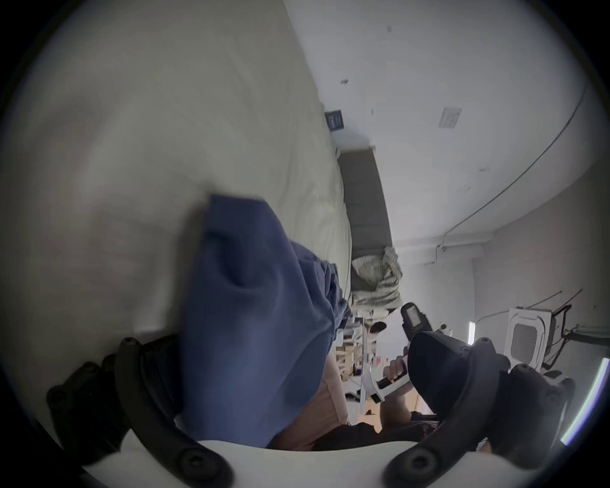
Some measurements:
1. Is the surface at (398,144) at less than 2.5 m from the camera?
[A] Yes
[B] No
[A]
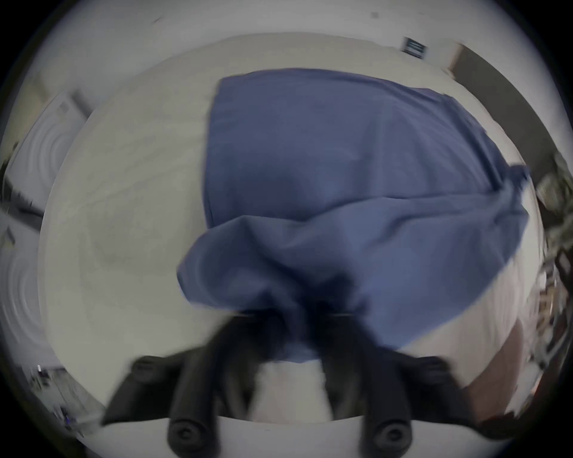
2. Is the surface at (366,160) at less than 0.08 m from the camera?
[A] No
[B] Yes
[A]
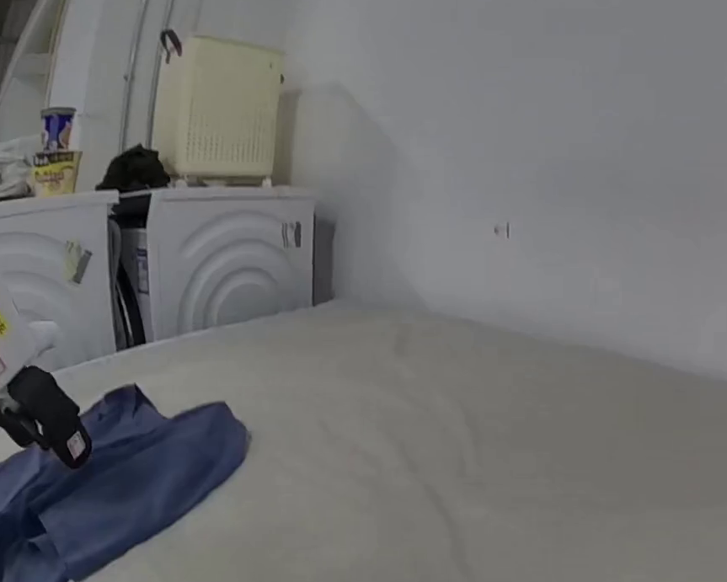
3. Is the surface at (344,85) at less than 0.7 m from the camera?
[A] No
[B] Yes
[A]
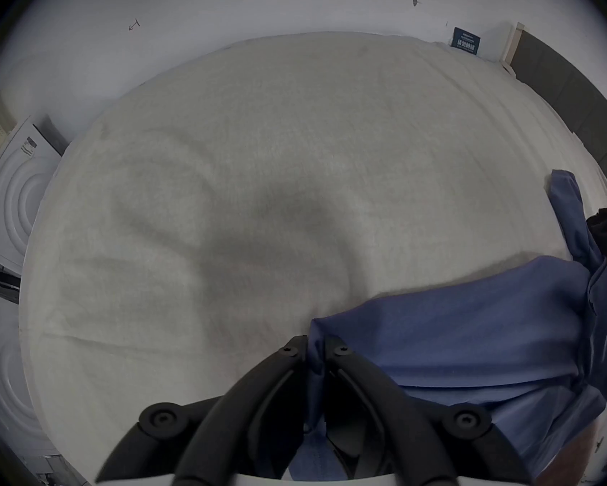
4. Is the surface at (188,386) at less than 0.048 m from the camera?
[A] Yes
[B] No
[B]
